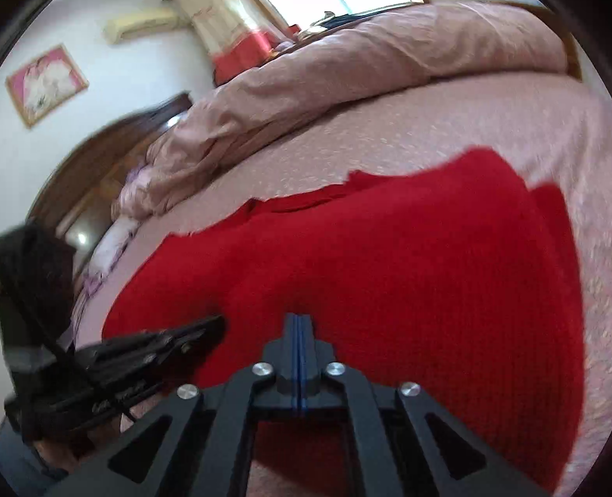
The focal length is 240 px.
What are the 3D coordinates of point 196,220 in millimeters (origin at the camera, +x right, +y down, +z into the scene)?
(-212, -56, 429)

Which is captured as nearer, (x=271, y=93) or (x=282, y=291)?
(x=282, y=291)

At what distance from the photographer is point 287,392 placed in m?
0.071

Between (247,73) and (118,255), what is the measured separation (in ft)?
2.525

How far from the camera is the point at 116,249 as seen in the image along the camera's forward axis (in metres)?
0.725

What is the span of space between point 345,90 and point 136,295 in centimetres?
48.2

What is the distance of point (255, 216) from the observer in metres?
0.264

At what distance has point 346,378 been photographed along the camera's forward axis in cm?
7.3

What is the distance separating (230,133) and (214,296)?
1.354ft

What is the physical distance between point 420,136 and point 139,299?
0.378m

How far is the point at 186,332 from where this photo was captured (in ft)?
0.458

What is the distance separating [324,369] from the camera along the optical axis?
7.8 centimetres

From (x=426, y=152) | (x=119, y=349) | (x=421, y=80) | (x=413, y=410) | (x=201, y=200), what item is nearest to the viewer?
(x=413, y=410)

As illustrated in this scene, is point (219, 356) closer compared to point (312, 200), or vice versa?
point (219, 356)

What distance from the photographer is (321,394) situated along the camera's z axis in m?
0.071

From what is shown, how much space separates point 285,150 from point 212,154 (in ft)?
0.683

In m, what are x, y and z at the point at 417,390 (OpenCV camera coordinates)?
(0.039, 0.047, 0.064)

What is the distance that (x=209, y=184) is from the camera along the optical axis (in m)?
0.548

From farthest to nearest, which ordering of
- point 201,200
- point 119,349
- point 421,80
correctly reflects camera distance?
point 201,200, point 421,80, point 119,349

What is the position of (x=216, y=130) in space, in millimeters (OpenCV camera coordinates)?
(-198, -271, 466)

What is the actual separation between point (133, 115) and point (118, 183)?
605 mm

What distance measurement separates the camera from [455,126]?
8.58 inches

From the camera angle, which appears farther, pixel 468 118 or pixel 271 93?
pixel 271 93
